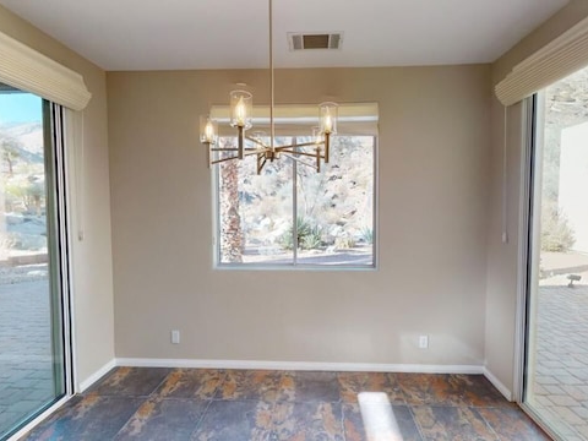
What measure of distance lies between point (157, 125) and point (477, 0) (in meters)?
2.66

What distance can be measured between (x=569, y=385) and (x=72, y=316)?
363 centimetres

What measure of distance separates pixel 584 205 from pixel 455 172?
110 centimetres

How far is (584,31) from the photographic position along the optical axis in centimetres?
184

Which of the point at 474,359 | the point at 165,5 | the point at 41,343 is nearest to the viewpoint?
the point at 165,5

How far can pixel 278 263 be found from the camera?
331cm

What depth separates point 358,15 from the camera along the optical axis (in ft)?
7.34

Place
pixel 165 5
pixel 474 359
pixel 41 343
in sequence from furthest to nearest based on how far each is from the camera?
pixel 474 359 > pixel 41 343 > pixel 165 5

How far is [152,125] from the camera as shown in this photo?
323 centimetres

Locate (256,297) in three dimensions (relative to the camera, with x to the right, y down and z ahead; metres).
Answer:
(-0.34, 0.71, 3.25)

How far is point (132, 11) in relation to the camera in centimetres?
223

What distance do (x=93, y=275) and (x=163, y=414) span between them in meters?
1.32

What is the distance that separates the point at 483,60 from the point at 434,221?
1.42 metres

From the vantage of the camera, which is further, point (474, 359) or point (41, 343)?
point (474, 359)

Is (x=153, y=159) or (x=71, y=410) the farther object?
(x=153, y=159)

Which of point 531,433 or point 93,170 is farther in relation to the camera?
point 93,170

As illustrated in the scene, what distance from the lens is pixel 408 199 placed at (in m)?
3.09

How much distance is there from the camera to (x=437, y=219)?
10.1ft

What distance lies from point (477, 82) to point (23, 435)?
171 inches

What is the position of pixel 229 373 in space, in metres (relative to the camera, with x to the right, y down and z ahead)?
(-0.58, 1.39, 3.19)

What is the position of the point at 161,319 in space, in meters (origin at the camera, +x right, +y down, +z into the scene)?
(-1.24, 0.93, 3.32)

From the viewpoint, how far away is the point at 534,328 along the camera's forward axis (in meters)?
2.51

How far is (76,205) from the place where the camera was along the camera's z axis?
9.37 ft
